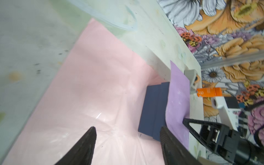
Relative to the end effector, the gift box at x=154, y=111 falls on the right.
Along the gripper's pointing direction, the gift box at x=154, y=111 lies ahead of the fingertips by 4.5 in.
